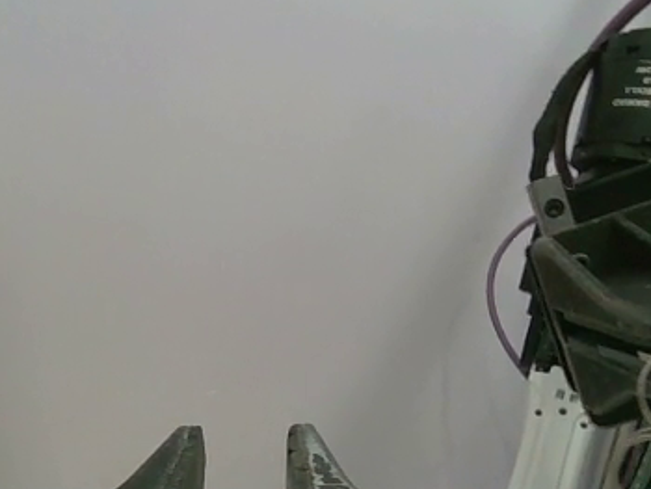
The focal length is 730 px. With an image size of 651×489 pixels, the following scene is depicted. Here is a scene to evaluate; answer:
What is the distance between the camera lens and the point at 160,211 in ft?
2.346

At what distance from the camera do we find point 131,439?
0.740m

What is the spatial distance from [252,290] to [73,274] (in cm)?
18.0

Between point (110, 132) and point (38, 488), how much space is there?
37.6 cm

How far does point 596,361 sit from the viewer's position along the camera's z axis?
194 millimetres

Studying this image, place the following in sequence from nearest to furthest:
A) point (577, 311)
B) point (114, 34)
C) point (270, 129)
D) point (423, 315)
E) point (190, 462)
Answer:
point (190, 462)
point (577, 311)
point (114, 34)
point (270, 129)
point (423, 315)

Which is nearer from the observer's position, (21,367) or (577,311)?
(577,311)

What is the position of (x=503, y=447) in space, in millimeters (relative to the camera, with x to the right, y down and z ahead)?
(209, 240, 845)

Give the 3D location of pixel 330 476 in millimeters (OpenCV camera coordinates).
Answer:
(1, 37, 112)

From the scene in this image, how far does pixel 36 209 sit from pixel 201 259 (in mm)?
166

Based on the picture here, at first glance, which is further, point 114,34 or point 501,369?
point 501,369

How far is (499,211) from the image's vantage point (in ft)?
2.632

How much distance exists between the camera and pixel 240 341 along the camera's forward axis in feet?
2.472

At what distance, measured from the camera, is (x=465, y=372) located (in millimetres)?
820

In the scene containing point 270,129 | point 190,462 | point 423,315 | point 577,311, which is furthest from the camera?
point 423,315

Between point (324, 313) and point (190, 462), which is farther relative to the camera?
point (324, 313)

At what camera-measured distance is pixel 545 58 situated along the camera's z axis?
790 mm

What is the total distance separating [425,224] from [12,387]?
18.14 inches

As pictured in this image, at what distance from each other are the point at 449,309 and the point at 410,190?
0.140 m

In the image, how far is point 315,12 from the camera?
0.724 meters

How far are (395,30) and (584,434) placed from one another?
0.427 m

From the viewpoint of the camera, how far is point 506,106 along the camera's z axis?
30.99 inches

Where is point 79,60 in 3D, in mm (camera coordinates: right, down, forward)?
(-229, -170, 678)
